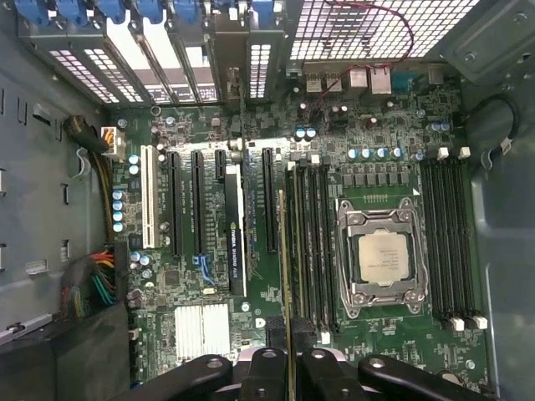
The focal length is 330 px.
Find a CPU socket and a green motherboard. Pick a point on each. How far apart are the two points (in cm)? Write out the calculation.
CPU socket: at (382, 260), depth ≈ 28.6 cm
Green motherboard: at (251, 327), depth ≈ 28.4 cm
Offset across the image ≈ 12.7 cm
Depth offset = 28.6 − 28.4 = 0.2 cm
Straight-line distance = √(offset across the image² + depth offset²) = √(12.7² + 0.2²) = 12.7 cm
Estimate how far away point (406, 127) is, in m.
0.30
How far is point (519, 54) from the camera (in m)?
0.22
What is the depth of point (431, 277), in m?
0.29
